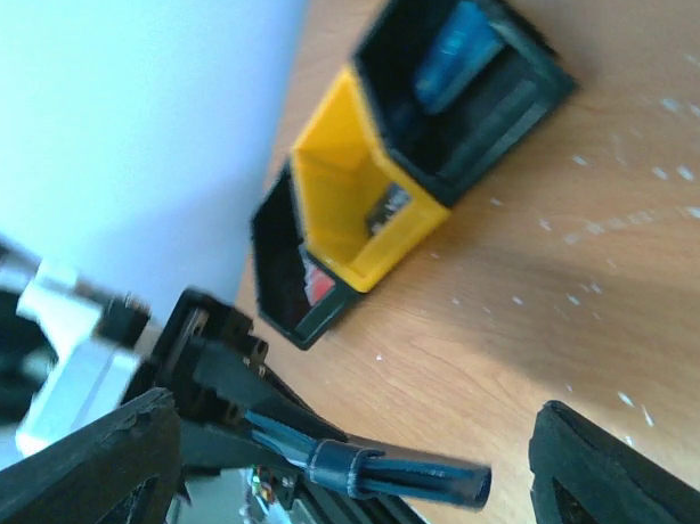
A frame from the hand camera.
Please tell me whether pixel x=604, y=346 or pixel x=371, y=205 is farther from the camera.
a) pixel x=604, y=346 b) pixel x=371, y=205
Answer:
b
Which of pixel x=279, y=447 or pixel x=260, y=512 is the shorter distance from the camera?
a) pixel x=260, y=512 b) pixel x=279, y=447
Answer:
b
Given pixel x=540, y=304 and pixel x=363, y=512, return the one farther from the camera.
a) pixel x=363, y=512 b) pixel x=540, y=304
Answer:
a
please estimate depth for pixel x=464, y=440
a) 13 inches b) 21 inches c) 34 inches
Answer:
a
what is distance between pixel x=363, y=512 and pixel x=279, y=447
a) 4 inches b) 7 inches c) 11 inches d) 17 inches
Answer:
c
